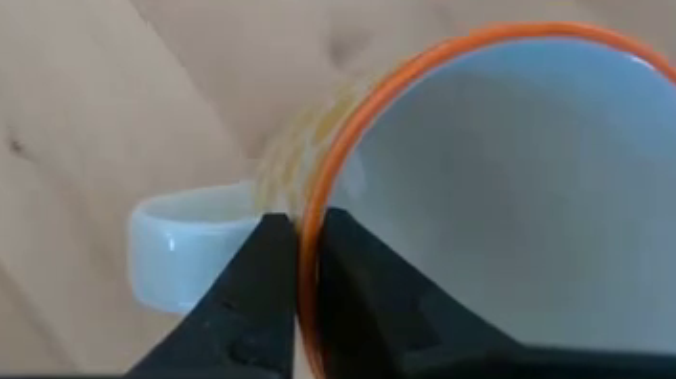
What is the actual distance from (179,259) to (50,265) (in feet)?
0.41

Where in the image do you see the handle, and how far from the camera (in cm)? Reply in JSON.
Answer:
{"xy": [173, 247], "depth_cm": 11.5}

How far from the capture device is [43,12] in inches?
8.20

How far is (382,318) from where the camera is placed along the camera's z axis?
7.0cm

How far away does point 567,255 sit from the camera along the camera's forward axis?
5.87 inches

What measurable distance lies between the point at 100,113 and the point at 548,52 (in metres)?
0.15

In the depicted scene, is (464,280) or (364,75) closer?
(464,280)

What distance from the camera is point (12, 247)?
0.21 m

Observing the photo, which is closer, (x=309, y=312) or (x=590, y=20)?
(x=309, y=312)

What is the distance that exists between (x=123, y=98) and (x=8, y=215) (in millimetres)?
59

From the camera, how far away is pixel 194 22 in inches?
8.65

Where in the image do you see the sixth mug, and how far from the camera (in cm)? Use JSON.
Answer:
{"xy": [546, 213], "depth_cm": 15.0}

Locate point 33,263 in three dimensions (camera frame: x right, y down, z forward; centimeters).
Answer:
(-11.0, 2.7, 21.4)

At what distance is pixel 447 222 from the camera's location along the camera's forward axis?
15.9cm

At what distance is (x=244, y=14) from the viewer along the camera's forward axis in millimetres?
223

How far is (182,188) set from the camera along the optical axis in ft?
0.73

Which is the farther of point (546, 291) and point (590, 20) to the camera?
point (590, 20)

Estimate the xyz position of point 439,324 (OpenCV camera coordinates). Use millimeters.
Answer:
(10, 14, 69)

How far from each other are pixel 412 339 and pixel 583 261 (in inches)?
3.68
